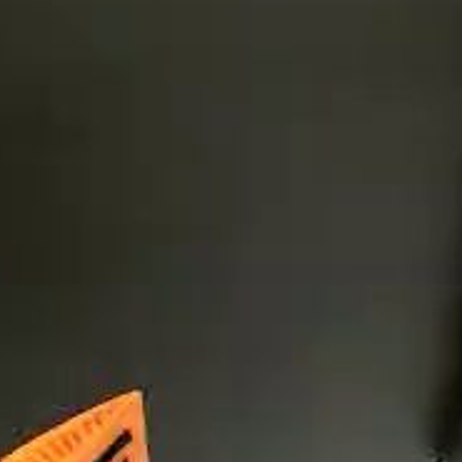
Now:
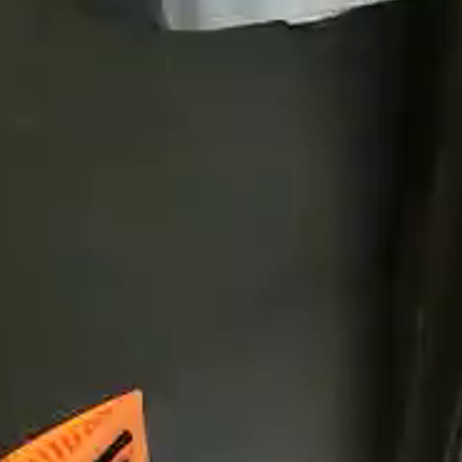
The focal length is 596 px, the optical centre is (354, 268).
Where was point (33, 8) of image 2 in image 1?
out of view
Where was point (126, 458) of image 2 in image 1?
on the gripper
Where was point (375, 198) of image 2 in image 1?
out of view
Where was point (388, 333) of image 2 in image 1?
out of view
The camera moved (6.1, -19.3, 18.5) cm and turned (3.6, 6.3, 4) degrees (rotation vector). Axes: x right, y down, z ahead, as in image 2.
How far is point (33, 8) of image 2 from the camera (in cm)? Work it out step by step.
Match in image 1: out of view, so can't triangulate
Estimated depth ~ 22.6 cm
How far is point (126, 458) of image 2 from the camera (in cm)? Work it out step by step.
Match in image 1: it moves with the camera, so can't triangulate
Estimated depth ~ 18.0 cm
